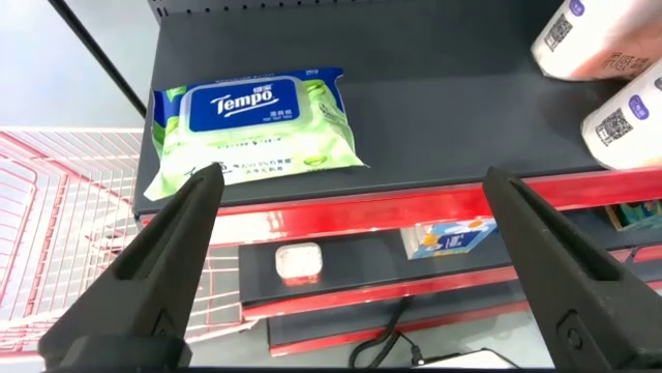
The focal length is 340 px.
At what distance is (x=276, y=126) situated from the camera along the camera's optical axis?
29.3cm

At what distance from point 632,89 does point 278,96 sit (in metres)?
0.34

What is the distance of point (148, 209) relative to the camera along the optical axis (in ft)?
1.05

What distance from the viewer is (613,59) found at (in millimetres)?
378

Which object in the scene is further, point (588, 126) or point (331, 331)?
point (331, 331)

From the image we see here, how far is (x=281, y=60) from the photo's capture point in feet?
1.38

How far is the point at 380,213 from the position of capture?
33.6 cm

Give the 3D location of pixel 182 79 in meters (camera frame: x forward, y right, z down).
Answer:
(0.406, -0.175, -0.136)

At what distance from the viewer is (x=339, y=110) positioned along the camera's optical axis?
1.132 ft

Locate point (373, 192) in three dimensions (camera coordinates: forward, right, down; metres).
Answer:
(0.336, 0.045, -0.001)

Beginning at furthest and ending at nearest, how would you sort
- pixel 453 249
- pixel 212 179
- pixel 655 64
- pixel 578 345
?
pixel 453 249, pixel 655 64, pixel 212 179, pixel 578 345

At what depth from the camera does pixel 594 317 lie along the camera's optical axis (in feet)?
0.24

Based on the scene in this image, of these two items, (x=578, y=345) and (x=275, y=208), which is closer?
(x=578, y=345)

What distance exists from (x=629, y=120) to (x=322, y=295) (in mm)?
566

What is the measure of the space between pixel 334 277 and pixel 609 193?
0.49 m

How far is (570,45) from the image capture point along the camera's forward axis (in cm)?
37.2

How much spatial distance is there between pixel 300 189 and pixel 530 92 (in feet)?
0.98

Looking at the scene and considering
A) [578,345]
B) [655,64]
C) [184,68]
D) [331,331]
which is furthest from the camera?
[331,331]

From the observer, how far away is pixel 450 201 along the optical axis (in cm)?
33.8

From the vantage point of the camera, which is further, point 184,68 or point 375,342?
point 375,342

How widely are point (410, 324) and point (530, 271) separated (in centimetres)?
110.0

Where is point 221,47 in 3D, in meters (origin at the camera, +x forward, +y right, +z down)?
(0.435, -0.137, -0.187)

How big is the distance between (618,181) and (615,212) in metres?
0.58
